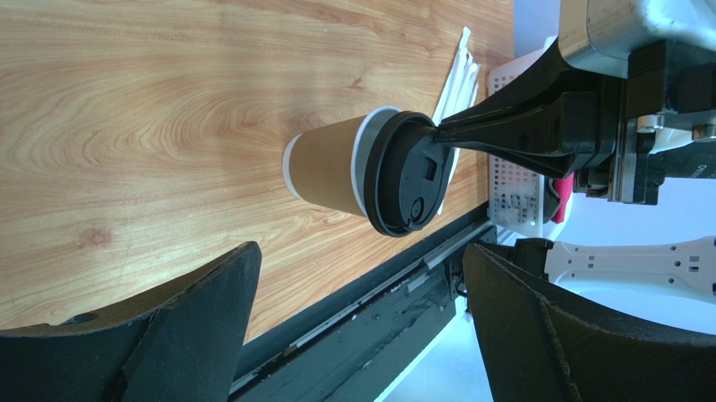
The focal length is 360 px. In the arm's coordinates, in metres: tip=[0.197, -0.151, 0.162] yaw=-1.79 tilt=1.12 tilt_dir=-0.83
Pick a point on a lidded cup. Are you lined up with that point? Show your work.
Lidded cup: at (328, 168)
Spot straight below the gripper: (188, 223)
Gap right in the image ≈ 0.070 m
Gap up in the image ≈ 0.040 m
Image right, in the arm's axes = (cos(yaw), sin(yaw)) = (cos(-1.79), sin(-1.79)) = (-0.217, -0.976)
Image up, in the arm's axes = (-sin(yaw), cos(yaw)) = (0.976, -0.217)
Move = gap right × image right + gap up × image up = 0.070 × (-0.217, -0.976) + 0.040 × (0.976, -0.217) = (0.024, -0.077) m
Goal = tip + move = (0.197, -0.151) + (0.024, -0.077) = (0.221, -0.228) m
Length of the move = √(0.024² + (-0.077)²) = 0.081 m
Lined up (within 0.02 m)? 0.081 ≥ 0.02, so no
